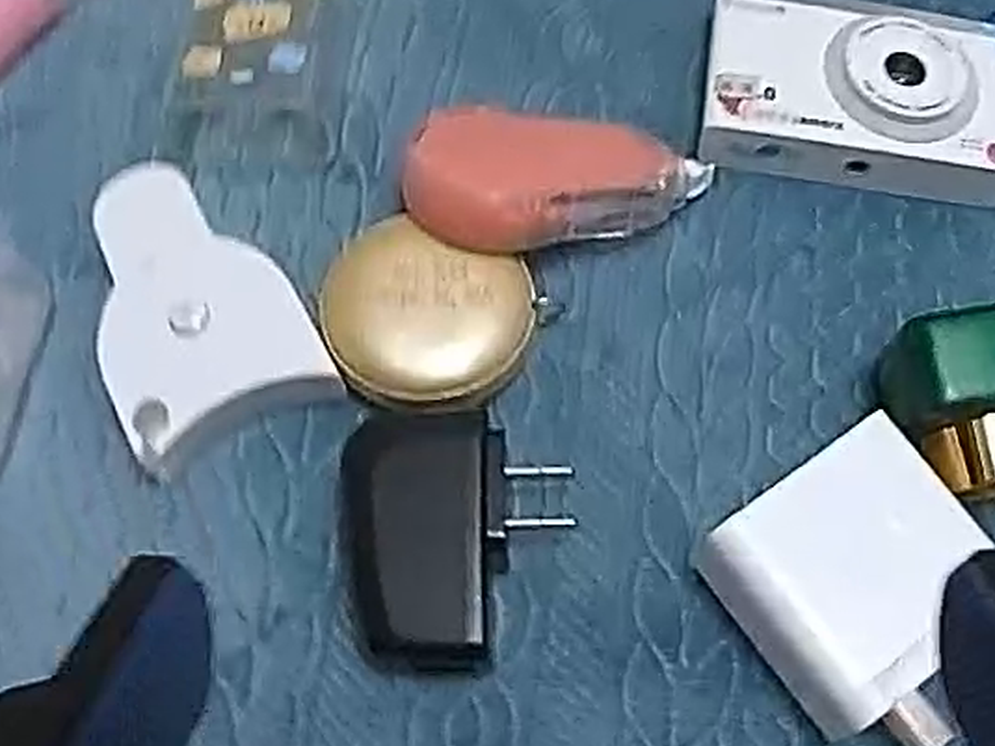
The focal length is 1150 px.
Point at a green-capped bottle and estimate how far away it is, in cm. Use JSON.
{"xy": [969, 395], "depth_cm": 25.1}
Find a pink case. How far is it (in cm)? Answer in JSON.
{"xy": [534, 177], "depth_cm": 28.6}
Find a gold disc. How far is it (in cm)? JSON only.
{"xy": [424, 332], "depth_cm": 27.4}
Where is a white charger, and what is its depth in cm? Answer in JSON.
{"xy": [845, 564], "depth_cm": 23.6}
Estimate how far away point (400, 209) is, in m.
0.309
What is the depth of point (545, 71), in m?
0.334
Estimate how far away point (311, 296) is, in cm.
29.4
